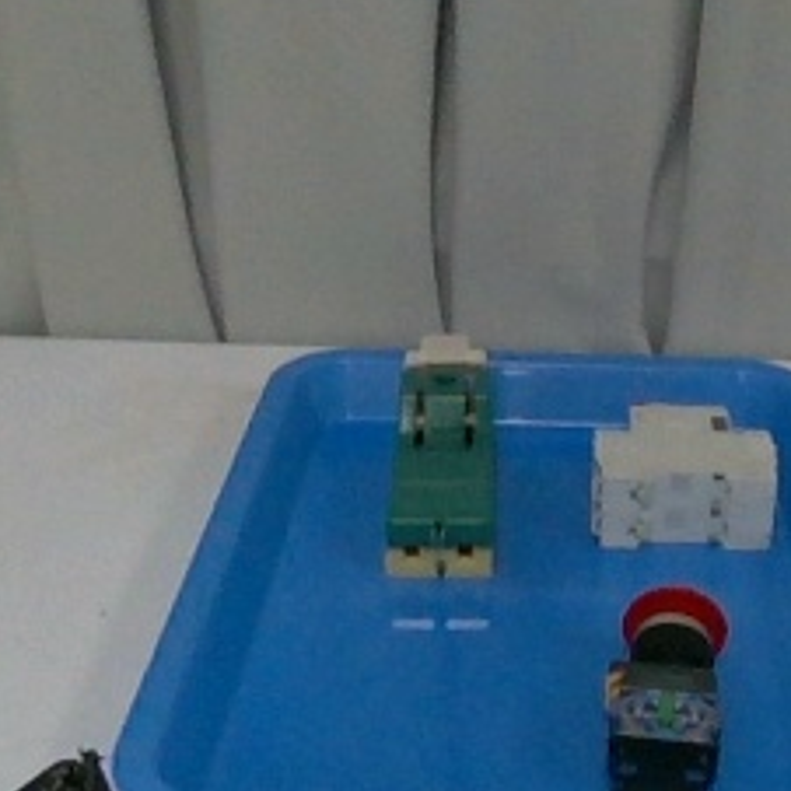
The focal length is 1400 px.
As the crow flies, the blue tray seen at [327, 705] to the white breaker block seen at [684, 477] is 0.175 m.
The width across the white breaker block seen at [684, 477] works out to 0.073 m.
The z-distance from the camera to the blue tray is 0.505 m.
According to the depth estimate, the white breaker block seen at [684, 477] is 0.577 m from the camera.
